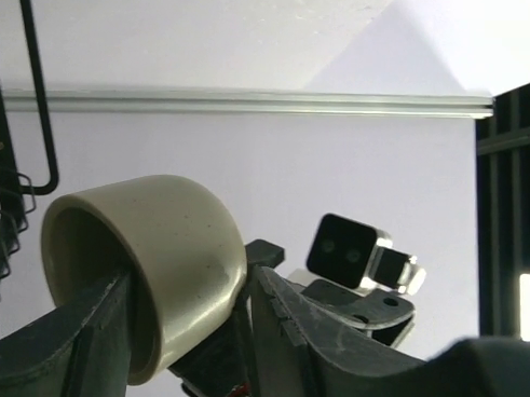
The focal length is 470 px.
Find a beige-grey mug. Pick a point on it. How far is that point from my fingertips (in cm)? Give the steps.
Where the fingertips would meet: pixel (191, 269), depth ≈ 14.9 cm
Beige-grey mug: pixel (150, 223), depth ≈ 14.6 cm
Forward = object depth - fingertip depth = 14.6 - 14.9 = -0.3 cm
Right of the fingertips ≈ -1.3 cm
Down from the fingertips ≈ -1.5 cm
Straight-line distance = √(forward² + right² + down²) = √((-0.3)² + (-1.3)² + (-1.5)²) = 2.0 cm
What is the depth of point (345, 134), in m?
0.826
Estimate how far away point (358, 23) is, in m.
0.528
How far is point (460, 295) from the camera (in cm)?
84.8
